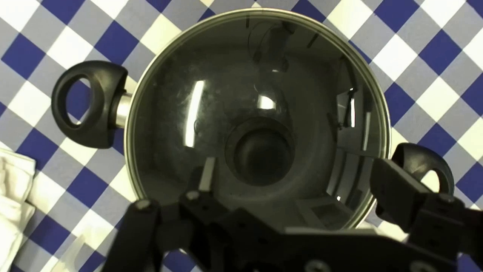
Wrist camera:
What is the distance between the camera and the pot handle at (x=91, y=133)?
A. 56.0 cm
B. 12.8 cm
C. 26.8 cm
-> C. 26.8 cm
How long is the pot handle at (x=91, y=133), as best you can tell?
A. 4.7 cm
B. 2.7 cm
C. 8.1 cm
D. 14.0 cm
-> C. 8.1 cm
